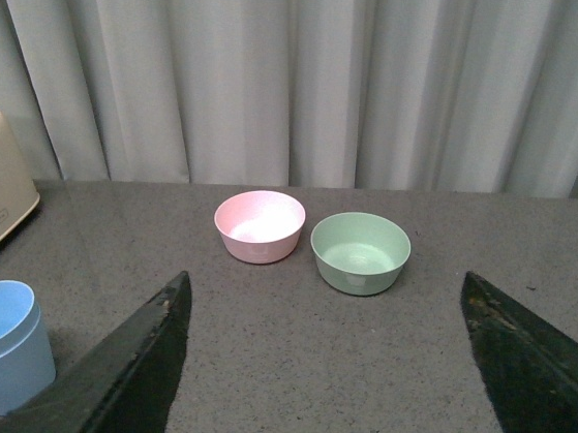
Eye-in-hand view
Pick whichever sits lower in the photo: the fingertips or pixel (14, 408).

pixel (14, 408)

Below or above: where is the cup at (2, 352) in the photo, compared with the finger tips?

below

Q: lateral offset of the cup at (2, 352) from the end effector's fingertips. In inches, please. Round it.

9 inches to the left

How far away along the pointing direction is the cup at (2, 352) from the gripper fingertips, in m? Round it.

0.13 metres

